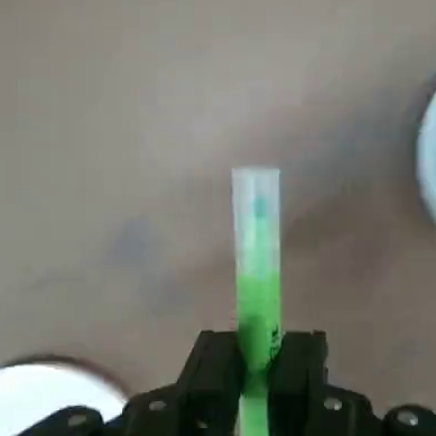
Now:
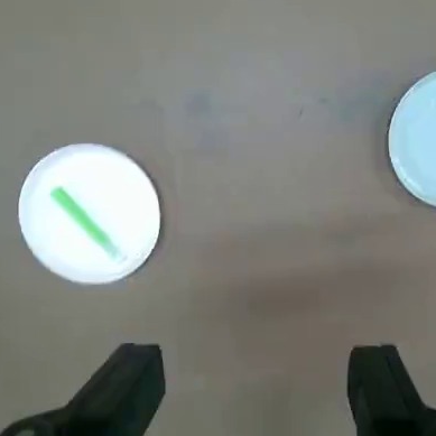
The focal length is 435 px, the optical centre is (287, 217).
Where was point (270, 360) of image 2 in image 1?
out of view
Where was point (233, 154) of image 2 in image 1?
[203, 297]
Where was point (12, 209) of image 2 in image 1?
out of view
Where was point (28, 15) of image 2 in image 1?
out of view
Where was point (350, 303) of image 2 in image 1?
out of view
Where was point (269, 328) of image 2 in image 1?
out of view
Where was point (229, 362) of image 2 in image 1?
out of view
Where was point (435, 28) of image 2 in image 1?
out of view
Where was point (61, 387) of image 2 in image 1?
out of view
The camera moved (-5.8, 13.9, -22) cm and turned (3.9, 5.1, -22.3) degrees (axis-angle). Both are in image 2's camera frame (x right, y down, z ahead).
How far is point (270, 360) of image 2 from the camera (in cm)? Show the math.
In image 1: out of view, so can't triangulate
Estimated depth ≈ 61.9 cm
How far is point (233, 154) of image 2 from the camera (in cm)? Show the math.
In image 1: (203, 297)
Lens distortion: small
Corrected for the turn = (203, 297) rotated by (-3.9, -5.1, 22.3) degrees = (131, 282)
Disparity in y = 282 − 154 = 128 px
Pixels from centre = 282 − 217 = 65 px
Depth = (focal length × move down − pixels from centre × move ahead) / disparity = (435 × 13.9 − 65 × (-22)) / 128 = (6046.5 − (-1430)) / 128 = 7476.5 / 128 = 58.4 cm
